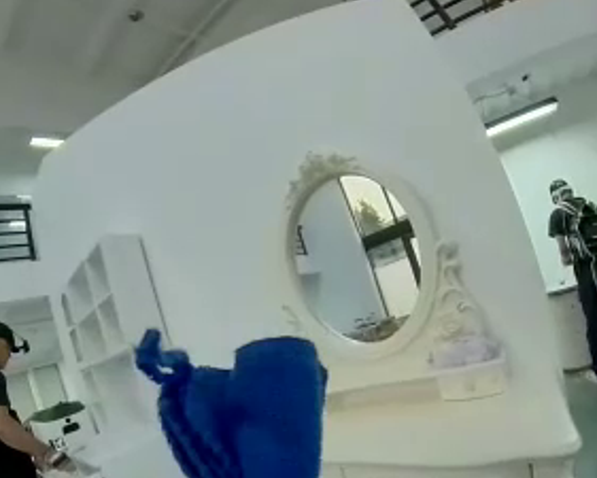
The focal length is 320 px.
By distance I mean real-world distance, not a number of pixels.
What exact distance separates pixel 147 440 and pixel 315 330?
3.437 ft

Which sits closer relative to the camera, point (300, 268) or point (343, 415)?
point (343, 415)

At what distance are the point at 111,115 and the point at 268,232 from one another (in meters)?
1.68

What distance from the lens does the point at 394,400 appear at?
0.85 m

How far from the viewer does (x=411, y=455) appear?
53.1 centimetres

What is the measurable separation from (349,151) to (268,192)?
1.102ft

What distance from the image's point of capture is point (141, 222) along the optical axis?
1752mm

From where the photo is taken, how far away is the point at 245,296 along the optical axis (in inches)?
50.07

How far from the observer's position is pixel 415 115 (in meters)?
0.96

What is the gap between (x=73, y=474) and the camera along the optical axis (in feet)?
3.43

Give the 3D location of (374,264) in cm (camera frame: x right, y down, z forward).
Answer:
(24.6, 7.7, 103.7)

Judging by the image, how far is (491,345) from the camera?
684 millimetres

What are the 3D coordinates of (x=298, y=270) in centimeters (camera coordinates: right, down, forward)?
(0.1, 11.4, 117.0)

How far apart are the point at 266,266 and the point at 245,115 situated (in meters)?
0.63

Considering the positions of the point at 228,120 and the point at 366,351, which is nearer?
the point at 366,351

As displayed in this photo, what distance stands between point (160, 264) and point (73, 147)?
1.74 metres

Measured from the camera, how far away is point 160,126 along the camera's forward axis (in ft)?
5.54

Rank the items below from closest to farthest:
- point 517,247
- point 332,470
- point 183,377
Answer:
point 183,377
point 332,470
point 517,247

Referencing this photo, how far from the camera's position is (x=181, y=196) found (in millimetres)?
1537

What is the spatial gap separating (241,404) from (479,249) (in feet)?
2.99

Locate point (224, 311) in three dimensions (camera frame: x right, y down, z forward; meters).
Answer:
(-0.323, 0.306, 1.345)

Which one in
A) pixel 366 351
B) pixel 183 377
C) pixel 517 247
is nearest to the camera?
pixel 183 377

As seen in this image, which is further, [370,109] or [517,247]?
[370,109]
